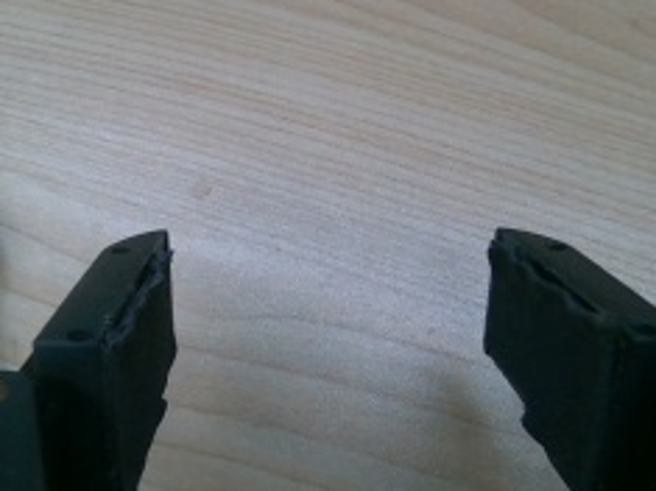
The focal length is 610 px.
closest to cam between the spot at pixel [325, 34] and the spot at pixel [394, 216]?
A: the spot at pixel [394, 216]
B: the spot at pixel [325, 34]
A
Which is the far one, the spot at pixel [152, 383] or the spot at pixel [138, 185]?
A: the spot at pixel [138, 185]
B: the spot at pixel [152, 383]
A
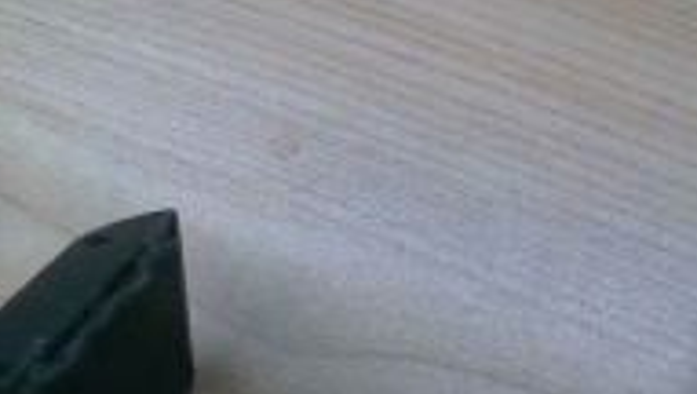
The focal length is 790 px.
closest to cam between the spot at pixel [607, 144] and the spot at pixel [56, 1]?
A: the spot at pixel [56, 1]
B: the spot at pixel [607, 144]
B
